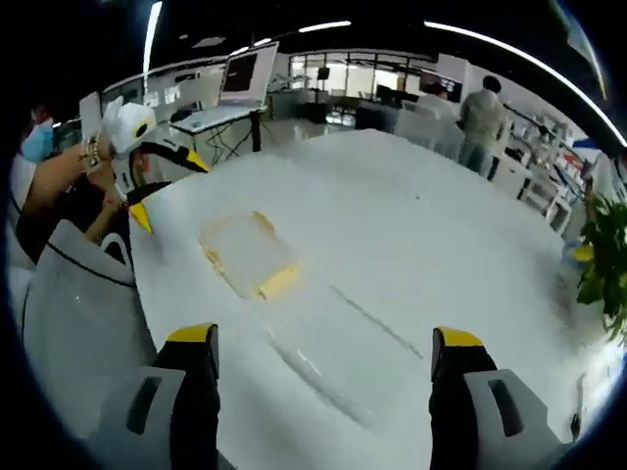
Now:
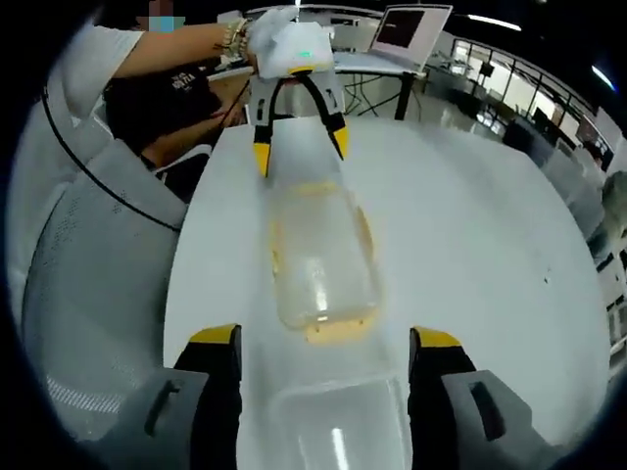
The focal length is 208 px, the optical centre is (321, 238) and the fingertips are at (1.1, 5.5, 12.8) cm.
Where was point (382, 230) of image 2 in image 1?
[276, 221]
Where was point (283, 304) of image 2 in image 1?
[236, 287]
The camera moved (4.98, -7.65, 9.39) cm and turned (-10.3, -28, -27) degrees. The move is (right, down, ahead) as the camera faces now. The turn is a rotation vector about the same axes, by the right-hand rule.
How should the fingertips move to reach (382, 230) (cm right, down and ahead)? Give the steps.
Match in image 1: (276, 221)
Lens distortion: small
Corrected for the turn = (276, 221) rotated by (10.3, 28, 27) degrees = (400, 187)
Parallax in y = 187 - 230 = -43 px
Pixels from centre = 187 - 238 = -51 px
Depth = (focal length * move down - pixels from centre * move ahead) / parallax = (208 * (-7.65) - (-51) * 9.39) / (-43) = (-1591.2 - (-478.89)) / (-43) = -1112.31 / (-43) = 25.9 cm
Right of the camera: about 7.8 cm
Down from the camera: about -1.0 cm
From the fingertips = (right, down, depth) - fingertips = (7.8, -1.0, 25.9) - (1.1, 5.5, 12.8) = (6.7, -6.5, 13.1) cm
If I closed now, would that point be between the fingertips? no
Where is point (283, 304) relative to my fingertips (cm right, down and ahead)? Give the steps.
Match in image 1: (236, 287)
Lens distortion: small
Corrected for the turn = (236, 287) rotated by (10.3, 28, 27) degrees = (336, 230)
Parallax in y = 230 - 304 = -74 px
Pixels from centre = 230 - 238 = -8 px
Depth = (focal length * move down - pixels from centre * move ahead) / parallax = (208 * (-7.65) - (-8) * 9.39) / (-74) = (-1591.2 - (-75.12)) / (-74) = -1516.08 / (-74) = 20.5 cm
Right of the camera: about -3.9 cm
Down from the camera: about 6.8 cm
From the fingertips = (right, down, depth) - fingertips = (-3.9, 6.8, 20.5) - (1.1, 5.5, 12.8) = (-5.0, 1.3, 7.7) cm
If I closed now, would that point be between the fingertips? no
